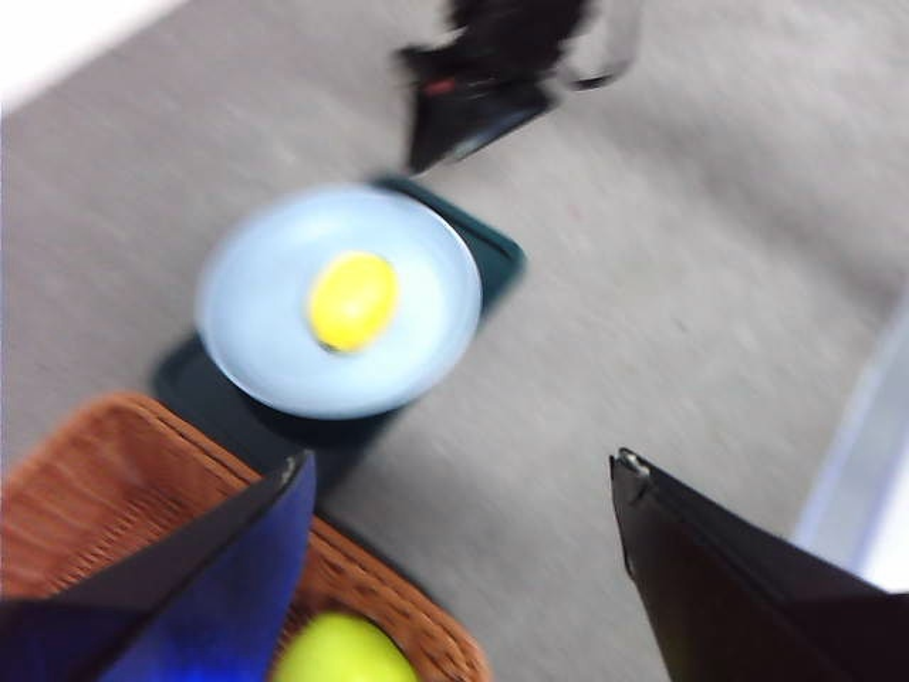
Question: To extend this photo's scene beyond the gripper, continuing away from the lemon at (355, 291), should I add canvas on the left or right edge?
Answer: right

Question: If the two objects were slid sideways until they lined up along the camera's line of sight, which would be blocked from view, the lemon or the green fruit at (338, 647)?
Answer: the lemon

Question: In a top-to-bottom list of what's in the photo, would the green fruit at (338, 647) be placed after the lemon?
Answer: yes

